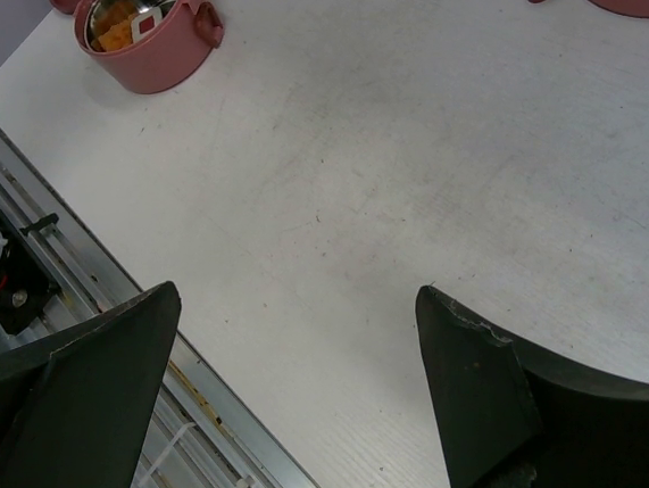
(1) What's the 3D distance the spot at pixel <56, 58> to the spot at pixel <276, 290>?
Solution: About 48.2 cm, straight-line.
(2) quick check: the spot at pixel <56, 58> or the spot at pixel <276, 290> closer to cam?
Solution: The spot at pixel <276, 290> is the nearer one.
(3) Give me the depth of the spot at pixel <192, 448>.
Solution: Estimated at 36.0 cm.
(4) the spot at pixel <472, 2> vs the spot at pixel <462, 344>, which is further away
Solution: It's the spot at pixel <472, 2>.
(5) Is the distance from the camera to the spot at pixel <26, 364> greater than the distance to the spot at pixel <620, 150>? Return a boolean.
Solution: false
